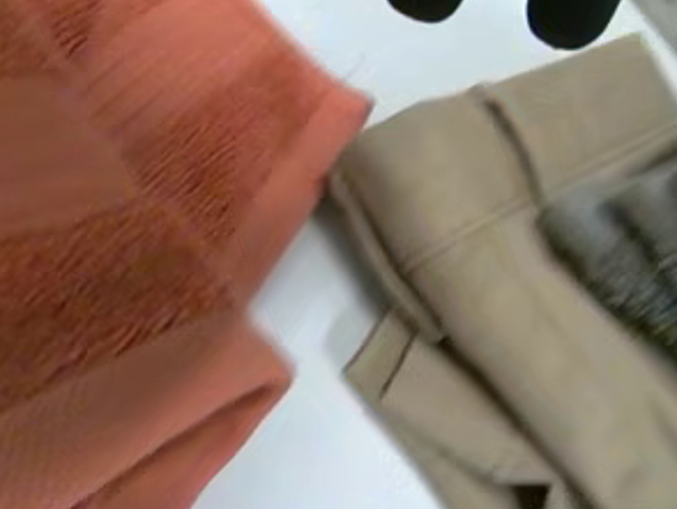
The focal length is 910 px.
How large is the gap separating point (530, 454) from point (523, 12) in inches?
11.18

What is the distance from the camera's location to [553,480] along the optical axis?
0.769 ft

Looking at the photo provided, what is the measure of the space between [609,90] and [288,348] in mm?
154

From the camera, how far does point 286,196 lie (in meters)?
0.25

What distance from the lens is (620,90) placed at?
0.32 m

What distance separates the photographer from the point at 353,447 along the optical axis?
0.24 metres

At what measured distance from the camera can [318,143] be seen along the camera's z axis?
26.4 centimetres

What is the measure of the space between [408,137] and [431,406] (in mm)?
70

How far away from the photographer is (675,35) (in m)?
0.61

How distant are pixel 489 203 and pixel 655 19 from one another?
1.375 ft

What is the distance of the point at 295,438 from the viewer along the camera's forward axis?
0.745 ft

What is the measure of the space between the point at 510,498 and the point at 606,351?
0.150 feet

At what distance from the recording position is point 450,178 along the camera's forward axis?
9.61 inches

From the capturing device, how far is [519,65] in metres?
0.42

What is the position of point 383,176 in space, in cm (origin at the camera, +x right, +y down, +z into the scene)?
(1.1, -2.1, 24.2)

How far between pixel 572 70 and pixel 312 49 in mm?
87

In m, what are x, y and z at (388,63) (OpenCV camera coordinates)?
(0.018, -0.072, 0.339)

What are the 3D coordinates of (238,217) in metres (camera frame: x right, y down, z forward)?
(-0.027, -0.010, 0.239)
